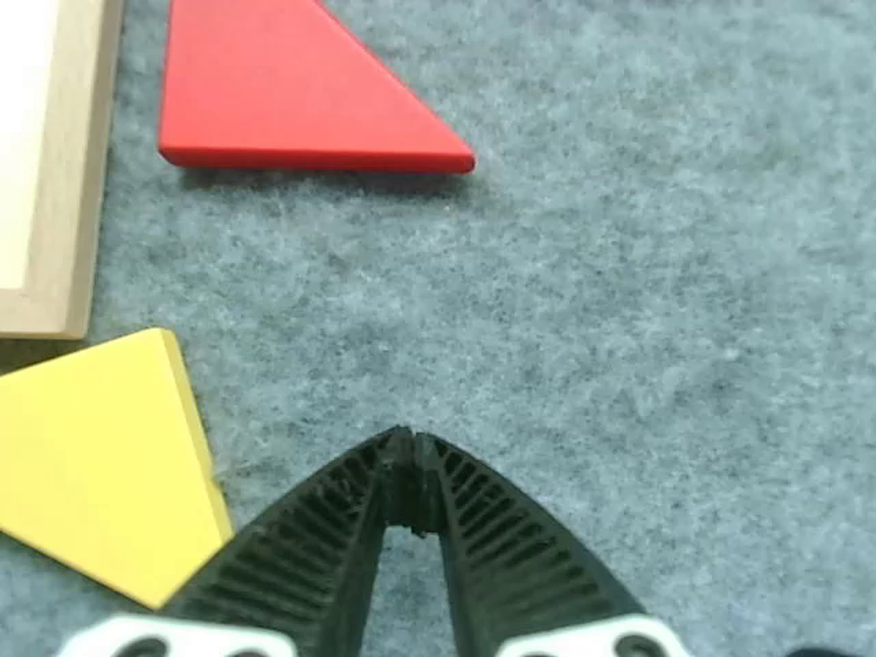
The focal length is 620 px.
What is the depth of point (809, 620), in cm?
13.1
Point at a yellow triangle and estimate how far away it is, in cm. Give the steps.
Pixel: (107, 489)
Edges: (65, 357), (136, 600)
Size in pixels = sqrt((136 - 65)**2 + (600 - 357)**2) = 253 px
Physical size ~ 5.0 cm
Distance = focal length * physical size / size in pixels = 620 * 5.0 / 253 = 12.3 cm
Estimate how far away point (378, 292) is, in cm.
13.7
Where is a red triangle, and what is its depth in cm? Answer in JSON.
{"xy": [271, 85], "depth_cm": 13.3}
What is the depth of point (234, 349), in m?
0.134
